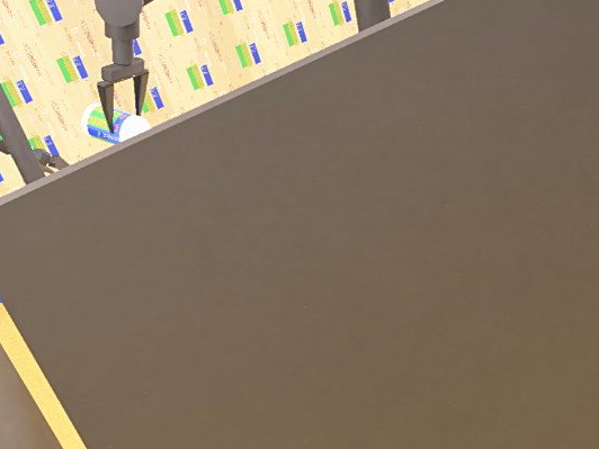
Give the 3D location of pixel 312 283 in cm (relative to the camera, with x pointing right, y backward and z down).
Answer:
(1.1, -68.2, 5.1)

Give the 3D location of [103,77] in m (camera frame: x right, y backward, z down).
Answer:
(-0.374, -1.497, -0.281)

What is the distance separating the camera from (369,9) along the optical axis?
150.2 centimetres

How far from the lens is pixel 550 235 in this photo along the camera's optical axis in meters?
0.784

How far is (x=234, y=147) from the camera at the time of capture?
61.6 cm

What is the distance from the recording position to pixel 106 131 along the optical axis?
5.151ft

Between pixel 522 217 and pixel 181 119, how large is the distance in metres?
0.354

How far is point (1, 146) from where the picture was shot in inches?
65.24

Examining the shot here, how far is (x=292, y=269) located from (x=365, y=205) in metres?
0.084

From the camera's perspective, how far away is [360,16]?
1.518m

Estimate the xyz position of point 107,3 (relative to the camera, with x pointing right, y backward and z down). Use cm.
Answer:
(-34.8, -142.6, -40.0)

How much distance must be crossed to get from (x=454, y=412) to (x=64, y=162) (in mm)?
1208

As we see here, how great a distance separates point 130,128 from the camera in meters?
1.546

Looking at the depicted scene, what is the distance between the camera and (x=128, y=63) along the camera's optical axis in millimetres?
1511

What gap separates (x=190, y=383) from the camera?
65.9cm

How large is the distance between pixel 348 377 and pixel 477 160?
231mm
